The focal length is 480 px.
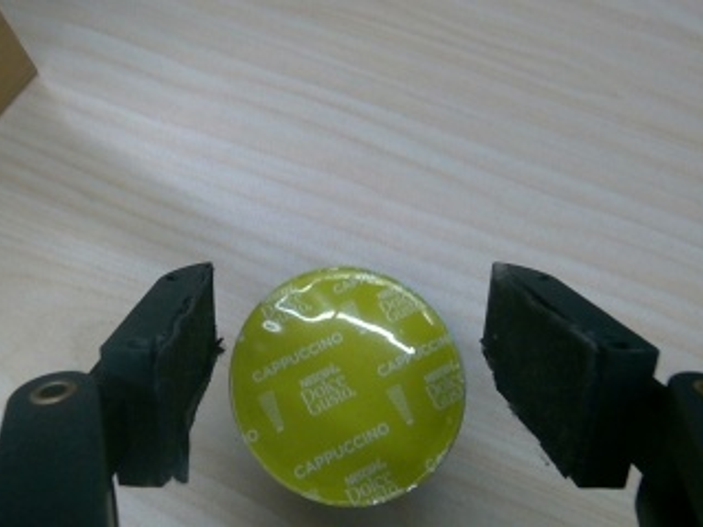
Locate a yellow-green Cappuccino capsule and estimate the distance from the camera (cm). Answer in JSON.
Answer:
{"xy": [348, 385], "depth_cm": 10.4}

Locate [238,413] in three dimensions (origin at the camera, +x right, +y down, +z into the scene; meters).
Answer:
(-0.024, 0.032, 0.099)

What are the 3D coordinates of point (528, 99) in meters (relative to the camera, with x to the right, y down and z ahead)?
(0.070, -0.065, 0.197)

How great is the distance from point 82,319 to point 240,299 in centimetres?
4.9

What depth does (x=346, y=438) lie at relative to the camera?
0.330ft

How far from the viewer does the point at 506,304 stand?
0.305 feet

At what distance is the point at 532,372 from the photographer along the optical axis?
0.278 feet

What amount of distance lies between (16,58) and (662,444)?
212 millimetres

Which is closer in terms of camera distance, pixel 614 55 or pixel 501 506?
pixel 501 506

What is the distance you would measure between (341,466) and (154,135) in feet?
0.436

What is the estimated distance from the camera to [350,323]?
10.7 cm

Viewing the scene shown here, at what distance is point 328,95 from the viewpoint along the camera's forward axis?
185mm

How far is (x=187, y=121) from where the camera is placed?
0.567 ft

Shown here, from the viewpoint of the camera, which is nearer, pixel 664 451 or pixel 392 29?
pixel 664 451

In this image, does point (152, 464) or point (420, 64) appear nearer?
point (152, 464)

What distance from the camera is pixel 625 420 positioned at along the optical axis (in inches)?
2.80

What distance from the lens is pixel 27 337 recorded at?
0.442 feet

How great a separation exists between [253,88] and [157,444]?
0.150m
